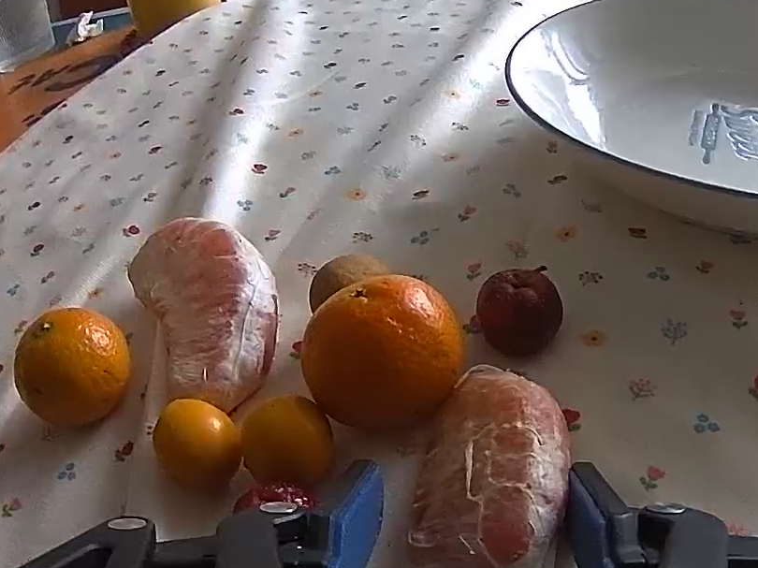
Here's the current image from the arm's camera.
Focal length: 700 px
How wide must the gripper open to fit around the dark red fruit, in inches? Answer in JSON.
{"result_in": 1.0}

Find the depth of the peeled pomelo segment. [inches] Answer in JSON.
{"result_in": 5.8}

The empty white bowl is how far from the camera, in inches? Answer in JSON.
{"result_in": 12.7}

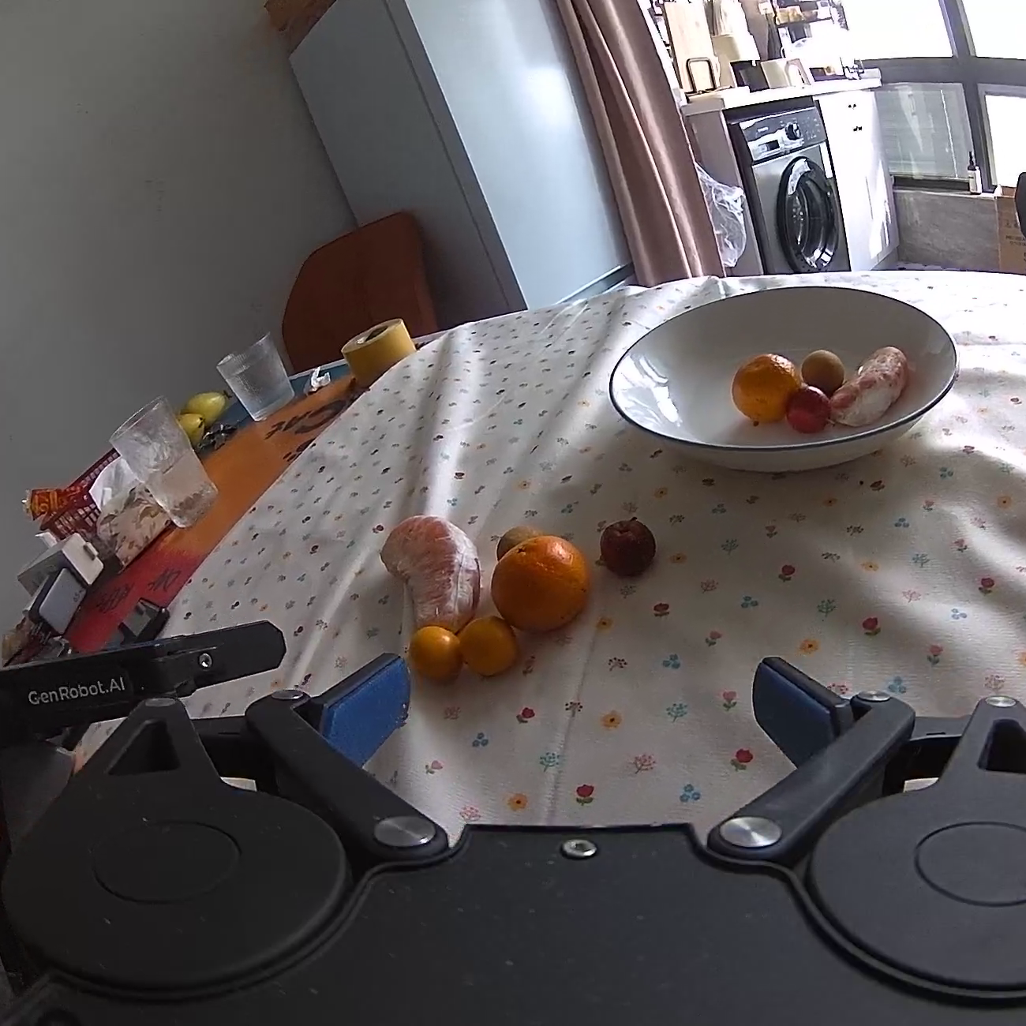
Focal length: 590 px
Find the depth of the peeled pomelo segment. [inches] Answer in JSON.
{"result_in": 11.4}

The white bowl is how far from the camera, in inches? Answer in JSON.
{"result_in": 14.2}

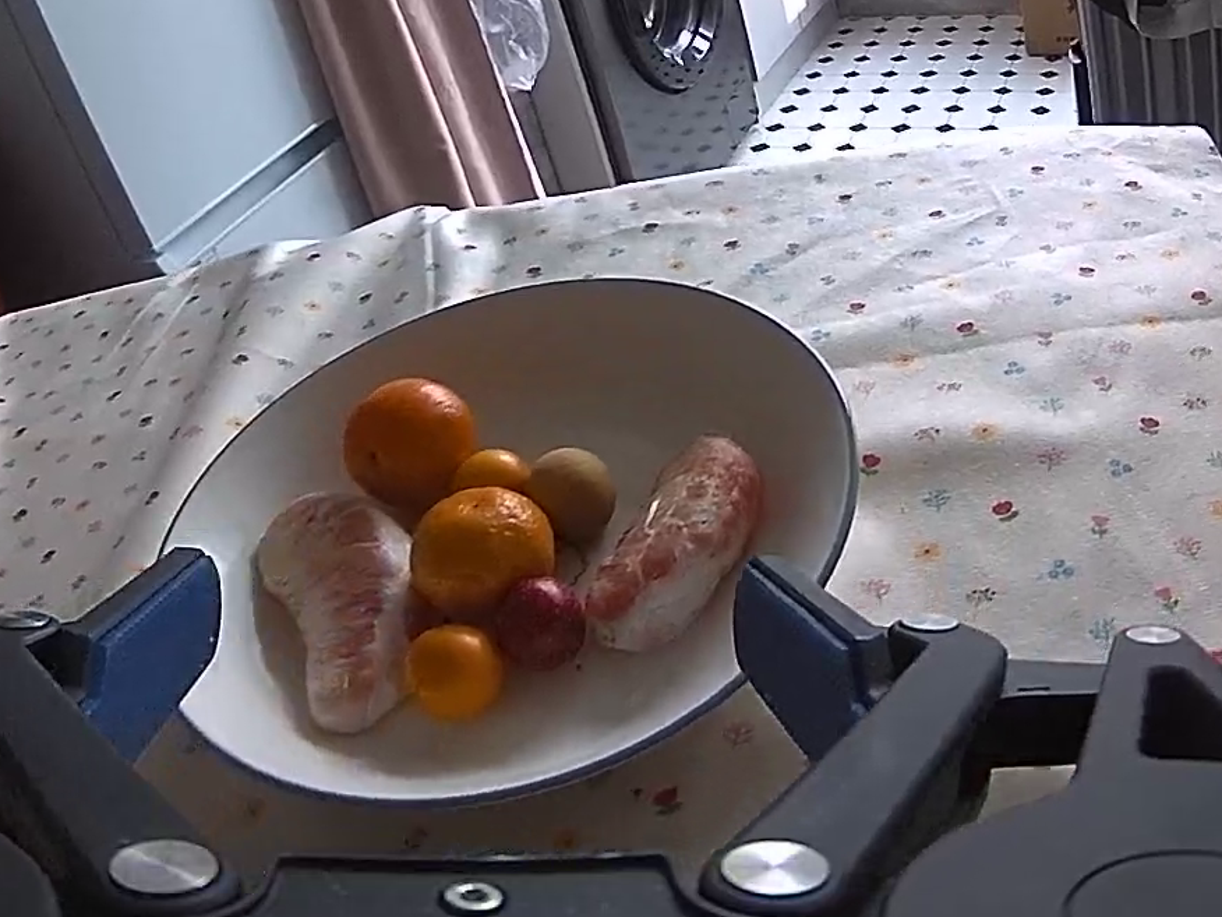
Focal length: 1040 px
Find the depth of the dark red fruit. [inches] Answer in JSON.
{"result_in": 10.1}

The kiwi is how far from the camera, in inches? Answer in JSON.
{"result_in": 11.6}

